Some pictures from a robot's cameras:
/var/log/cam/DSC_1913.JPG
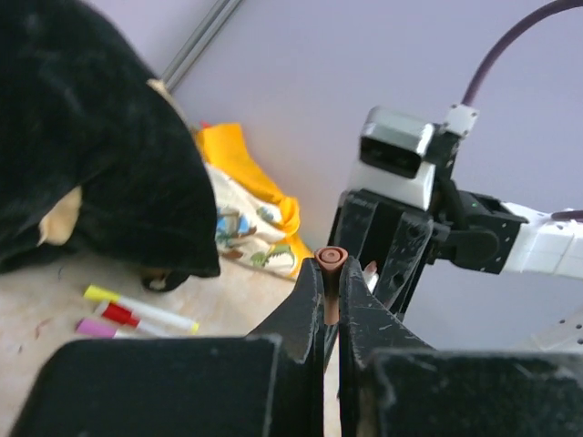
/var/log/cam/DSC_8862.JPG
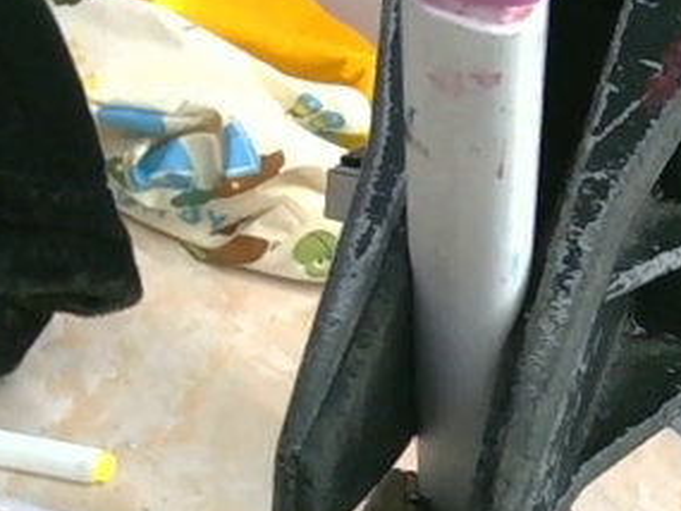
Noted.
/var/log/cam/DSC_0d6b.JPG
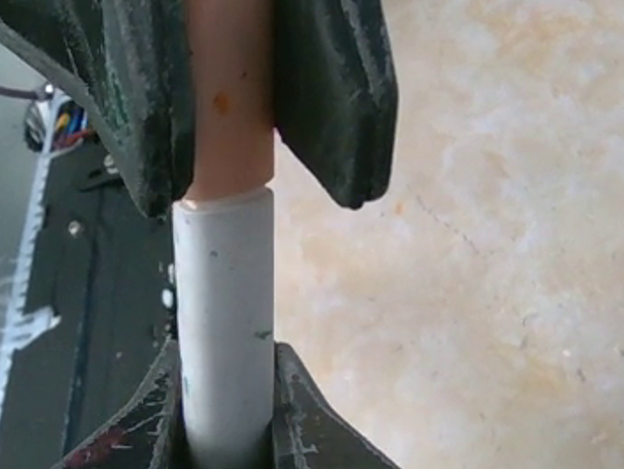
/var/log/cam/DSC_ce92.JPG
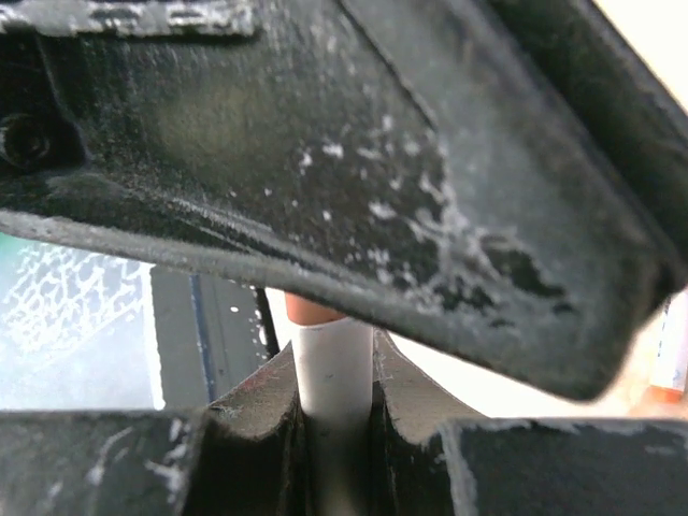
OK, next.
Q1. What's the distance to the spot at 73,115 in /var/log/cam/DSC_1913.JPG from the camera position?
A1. About 293 millimeters from the camera.

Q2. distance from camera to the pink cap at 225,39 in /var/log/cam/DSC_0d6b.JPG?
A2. Close to 79 millimeters.

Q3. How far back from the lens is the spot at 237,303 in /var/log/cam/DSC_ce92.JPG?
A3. Maybe 373 millimeters.

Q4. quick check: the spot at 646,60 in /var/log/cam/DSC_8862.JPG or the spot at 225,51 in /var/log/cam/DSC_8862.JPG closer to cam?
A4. Looks like the spot at 646,60 in /var/log/cam/DSC_8862.JPG.

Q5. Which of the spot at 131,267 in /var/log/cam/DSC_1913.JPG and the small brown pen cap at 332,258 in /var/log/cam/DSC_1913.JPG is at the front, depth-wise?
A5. Closer: the small brown pen cap at 332,258 in /var/log/cam/DSC_1913.JPG

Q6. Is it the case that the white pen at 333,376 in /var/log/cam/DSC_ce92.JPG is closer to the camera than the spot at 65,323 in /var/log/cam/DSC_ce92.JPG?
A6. Yes

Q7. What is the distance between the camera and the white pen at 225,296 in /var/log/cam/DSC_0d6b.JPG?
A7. About 94 millimeters from the camera.

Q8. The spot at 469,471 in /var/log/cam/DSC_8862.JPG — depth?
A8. I'd estimate 112 millimeters.

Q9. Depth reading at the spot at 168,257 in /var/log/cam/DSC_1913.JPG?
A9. Somewhere near 394 millimeters.

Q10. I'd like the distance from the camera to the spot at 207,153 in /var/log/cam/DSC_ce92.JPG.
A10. It's roughly 50 millimeters from the lens.

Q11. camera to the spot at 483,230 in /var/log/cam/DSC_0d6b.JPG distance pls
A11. Roughly 367 millimeters.

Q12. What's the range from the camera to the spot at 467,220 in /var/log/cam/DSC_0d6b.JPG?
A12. It's about 374 millimeters away.

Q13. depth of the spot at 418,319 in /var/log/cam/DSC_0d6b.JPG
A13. 358 millimeters from the camera.

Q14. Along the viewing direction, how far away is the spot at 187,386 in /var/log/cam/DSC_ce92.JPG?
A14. Close to 378 millimeters.

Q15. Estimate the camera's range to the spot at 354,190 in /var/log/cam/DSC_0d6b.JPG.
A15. About 75 millimeters from the camera.

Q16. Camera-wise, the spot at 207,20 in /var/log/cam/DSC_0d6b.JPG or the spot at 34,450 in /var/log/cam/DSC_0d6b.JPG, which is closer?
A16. The closer one is the spot at 207,20 in /var/log/cam/DSC_0d6b.JPG.

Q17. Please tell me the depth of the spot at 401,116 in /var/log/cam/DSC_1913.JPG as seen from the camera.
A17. I'd say 236 millimeters.

